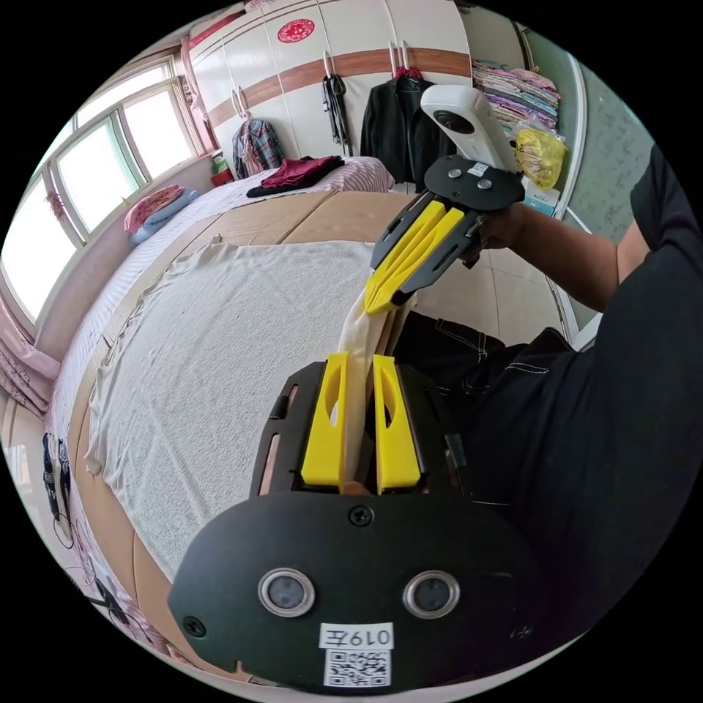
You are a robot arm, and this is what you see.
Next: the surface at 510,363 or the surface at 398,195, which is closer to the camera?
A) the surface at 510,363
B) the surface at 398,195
A) the surface at 510,363
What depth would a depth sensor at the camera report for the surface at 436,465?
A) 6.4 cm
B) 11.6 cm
A) 6.4 cm
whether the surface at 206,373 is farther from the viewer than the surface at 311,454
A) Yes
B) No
A) Yes
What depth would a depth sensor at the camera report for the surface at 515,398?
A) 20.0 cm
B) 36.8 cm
A) 20.0 cm
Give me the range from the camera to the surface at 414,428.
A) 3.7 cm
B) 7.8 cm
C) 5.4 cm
B) 7.8 cm
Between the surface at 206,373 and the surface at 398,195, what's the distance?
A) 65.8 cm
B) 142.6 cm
A) 65.8 cm
